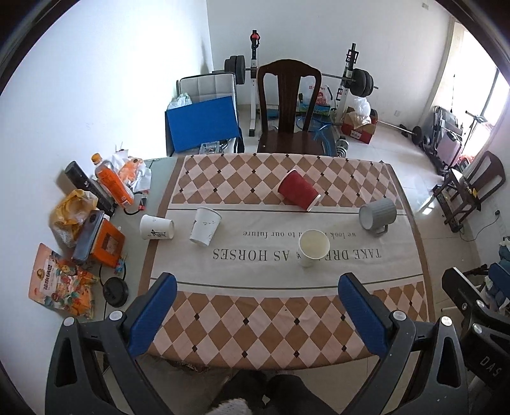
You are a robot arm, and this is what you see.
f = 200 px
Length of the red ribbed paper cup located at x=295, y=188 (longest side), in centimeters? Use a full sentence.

Along its longest axis, the red ribbed paper cup located at x=295, y=188 measures 11.8 centimeters.

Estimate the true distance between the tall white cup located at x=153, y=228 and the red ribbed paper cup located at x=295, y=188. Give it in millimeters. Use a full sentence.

The distance from the tall white cup located at x=153, y=228 to the red ribbed paper cup located at x=295, y=188 is 415 millimeters.

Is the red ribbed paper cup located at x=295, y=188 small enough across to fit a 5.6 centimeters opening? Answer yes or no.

no

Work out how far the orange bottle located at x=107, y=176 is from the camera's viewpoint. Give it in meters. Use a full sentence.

Looking through the camera, the orange bottle located at x=107, y=176 is about 0.459 meters away.

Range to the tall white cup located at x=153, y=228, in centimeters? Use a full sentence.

In camera coordinates, the tall white cup located at x=153, y=228 has a depth of 48.9 centimeters.

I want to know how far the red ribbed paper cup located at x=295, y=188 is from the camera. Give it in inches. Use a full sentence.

The distance from the camera to the red ribbed paper cup located at x=295, y=188 is 21.4 inches.

